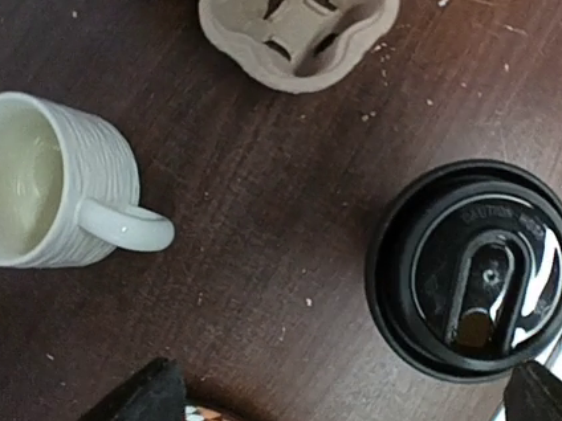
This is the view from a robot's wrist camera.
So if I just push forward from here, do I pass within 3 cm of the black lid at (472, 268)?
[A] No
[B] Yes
[A]
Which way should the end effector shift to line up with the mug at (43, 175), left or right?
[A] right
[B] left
[B]
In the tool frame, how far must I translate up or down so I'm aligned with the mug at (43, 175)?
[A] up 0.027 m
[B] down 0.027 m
[B]
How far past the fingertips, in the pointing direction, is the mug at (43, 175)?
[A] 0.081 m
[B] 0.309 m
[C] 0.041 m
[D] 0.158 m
[D]
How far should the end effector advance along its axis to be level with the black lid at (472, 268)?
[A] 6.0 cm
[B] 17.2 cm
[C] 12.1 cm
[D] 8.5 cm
[A]
